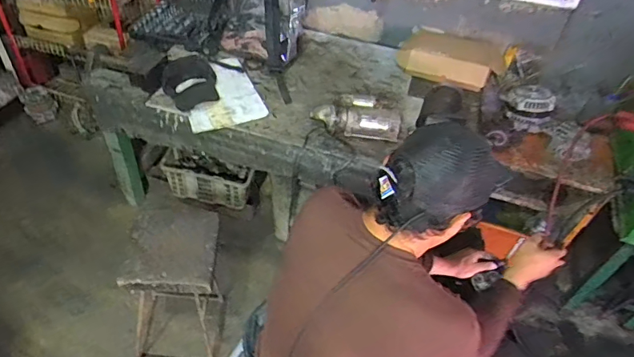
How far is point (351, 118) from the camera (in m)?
1.400
